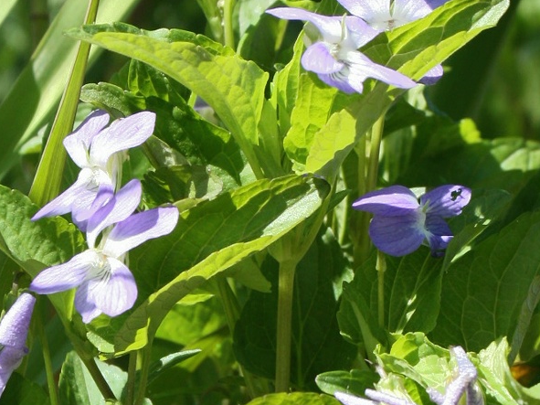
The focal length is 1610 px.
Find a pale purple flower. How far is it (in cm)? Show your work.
Location: (108, 255)
Opposite edges: (74, 304), (140, 184)
Apparent size = sqrt((140 - 74)^2 + (304 - 184)^2) = 137 px
True size: about 2.2 cm
Depth = focal length * true size / apparent size = 1610 * 2.2 / 137 = 25.9 cm
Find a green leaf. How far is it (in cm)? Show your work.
Location: (210, 250)
Opposite edges: (94, 337), (311, 179)
Apparent size = sqrt((311 - 94)^2 + (337 - 179)^2) = 268 px
True size: about 4.4 cm
Depth = focal length * true size / apparent size = 1610 * 4.4 / 268 = 26.4 cm
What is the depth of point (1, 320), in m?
0.282
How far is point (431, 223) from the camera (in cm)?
28.9
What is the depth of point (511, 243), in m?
0.291
